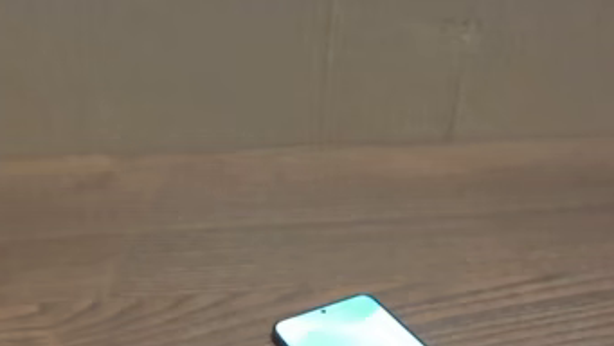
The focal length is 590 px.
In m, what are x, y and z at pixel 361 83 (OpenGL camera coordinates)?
(0.054, 0.091, -0.630)

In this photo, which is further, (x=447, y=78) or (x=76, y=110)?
(x=447, y=78)

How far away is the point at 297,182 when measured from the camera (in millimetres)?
557

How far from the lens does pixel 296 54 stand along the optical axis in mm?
603

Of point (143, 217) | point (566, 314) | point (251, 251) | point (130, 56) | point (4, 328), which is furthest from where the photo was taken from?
point (130, 56)

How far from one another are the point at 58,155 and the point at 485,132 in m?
0.46

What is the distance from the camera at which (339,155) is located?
2.031 feet

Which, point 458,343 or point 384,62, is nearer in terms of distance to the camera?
point 458,343

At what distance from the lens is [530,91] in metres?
0.67

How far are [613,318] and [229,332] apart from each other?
251 millimetres

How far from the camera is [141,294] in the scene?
38.8 centimetres

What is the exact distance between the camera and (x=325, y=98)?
24.70 inches

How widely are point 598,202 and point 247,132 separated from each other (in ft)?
1.11

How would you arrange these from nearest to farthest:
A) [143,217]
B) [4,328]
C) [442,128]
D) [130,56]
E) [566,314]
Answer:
[4,328]
[566,314]
[143,217]
[130,56]
[442,128]

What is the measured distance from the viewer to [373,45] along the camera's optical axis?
2.026ft

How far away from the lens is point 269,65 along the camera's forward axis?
0.60 metres

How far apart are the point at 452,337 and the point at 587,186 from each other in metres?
0.29

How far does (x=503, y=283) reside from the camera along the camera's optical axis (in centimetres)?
42.8

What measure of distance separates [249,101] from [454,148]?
8.89 inches

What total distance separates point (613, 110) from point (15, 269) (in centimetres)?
64.6

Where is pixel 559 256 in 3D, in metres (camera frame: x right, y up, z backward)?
(0.190, -0.065, -0.466)

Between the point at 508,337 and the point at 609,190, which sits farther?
the point at 609,190

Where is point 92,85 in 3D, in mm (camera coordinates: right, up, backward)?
(-214, 87, -571)
